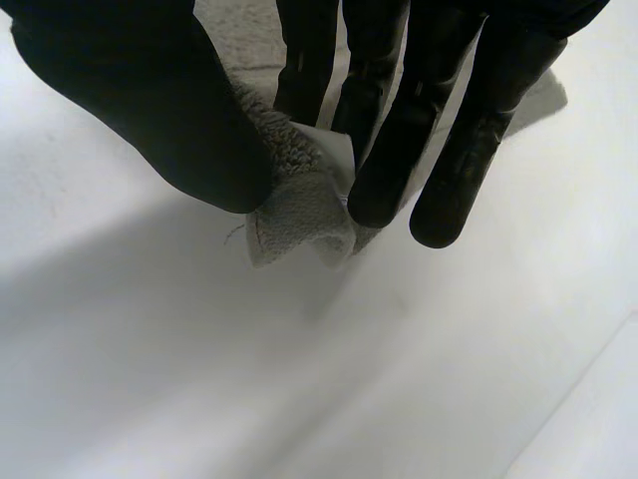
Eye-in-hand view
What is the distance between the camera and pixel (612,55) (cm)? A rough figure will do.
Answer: 38cm
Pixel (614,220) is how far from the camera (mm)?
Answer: 328mm
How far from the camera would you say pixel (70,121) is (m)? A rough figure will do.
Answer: 0.18m
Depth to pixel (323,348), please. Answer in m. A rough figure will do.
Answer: 0.21m
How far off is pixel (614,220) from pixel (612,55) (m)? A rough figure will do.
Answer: 0.18m
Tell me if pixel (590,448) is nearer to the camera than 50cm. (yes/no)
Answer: Yes
